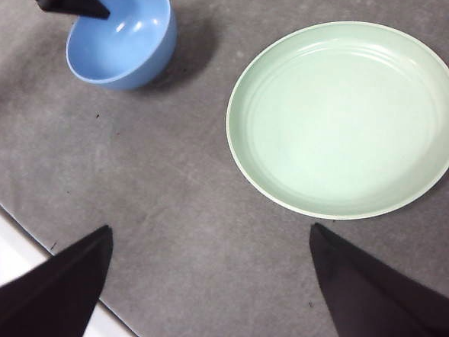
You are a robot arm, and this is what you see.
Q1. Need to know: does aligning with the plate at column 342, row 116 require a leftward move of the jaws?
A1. no

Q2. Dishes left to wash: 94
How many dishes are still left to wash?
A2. 94 dishes

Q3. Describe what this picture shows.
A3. A pale green plate and a tilted blue bowl are on a mottled grey surface, with dark gripper fingers at the bottom of the view.

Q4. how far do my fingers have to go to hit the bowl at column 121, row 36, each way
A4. left: 11.4 cm, up: 5.1 cm, forward: 35.8 cm

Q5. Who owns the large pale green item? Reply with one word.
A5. Unknown

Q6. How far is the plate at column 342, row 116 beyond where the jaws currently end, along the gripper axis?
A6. about 21.5 cm

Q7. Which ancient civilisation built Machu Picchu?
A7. The Inca

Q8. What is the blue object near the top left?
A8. It is a bowl.

